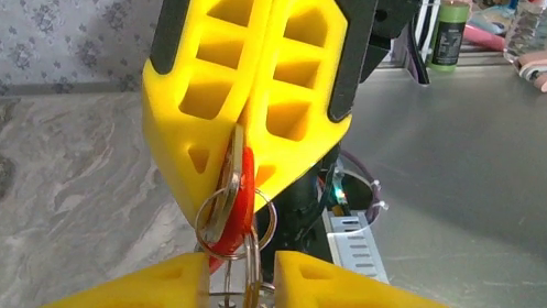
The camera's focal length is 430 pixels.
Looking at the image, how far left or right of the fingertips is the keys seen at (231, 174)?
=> left 0.2 centimeters
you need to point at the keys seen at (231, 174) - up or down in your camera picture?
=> up
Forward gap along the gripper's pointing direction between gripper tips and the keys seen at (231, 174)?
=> 0.9 centimeters
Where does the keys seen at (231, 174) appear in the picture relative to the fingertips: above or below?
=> above
